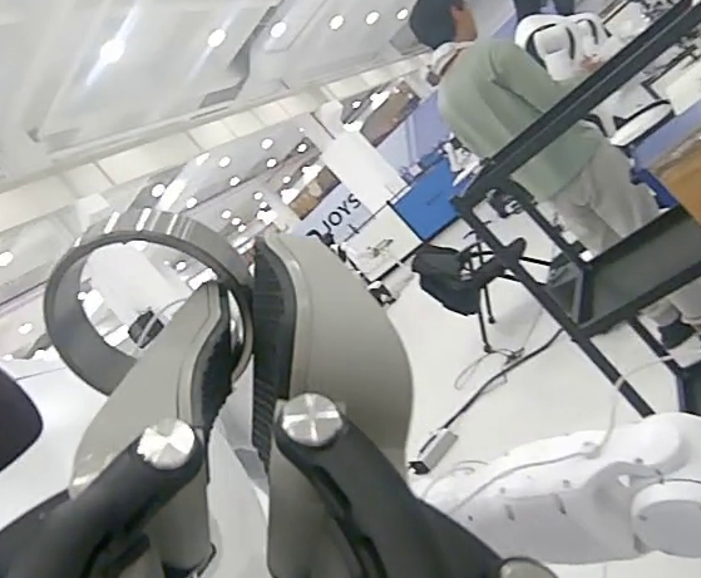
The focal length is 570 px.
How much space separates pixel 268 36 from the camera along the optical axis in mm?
5447

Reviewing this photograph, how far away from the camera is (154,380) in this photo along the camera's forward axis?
9.5 centimetres

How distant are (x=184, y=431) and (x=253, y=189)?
563.9cm

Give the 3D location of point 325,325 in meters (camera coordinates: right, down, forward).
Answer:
(-0.006, 0.006, 0.102)

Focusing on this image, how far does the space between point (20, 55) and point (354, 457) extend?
436.3 cm

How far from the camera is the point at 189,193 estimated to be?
5223 millimetres

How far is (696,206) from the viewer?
1.034m

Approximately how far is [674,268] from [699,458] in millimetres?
657

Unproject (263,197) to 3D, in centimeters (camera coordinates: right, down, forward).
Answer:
(-92.0, -93.5, 556.1)

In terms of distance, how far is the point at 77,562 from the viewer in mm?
65

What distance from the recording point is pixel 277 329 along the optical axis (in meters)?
0.108

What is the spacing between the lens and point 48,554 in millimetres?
64

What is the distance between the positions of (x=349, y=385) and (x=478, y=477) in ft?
1.734

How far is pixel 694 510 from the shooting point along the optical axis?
49.3 centimetres

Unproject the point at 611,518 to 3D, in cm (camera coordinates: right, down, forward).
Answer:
(21.0, 19.1, 52.5)

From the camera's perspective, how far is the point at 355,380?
0.101 meters
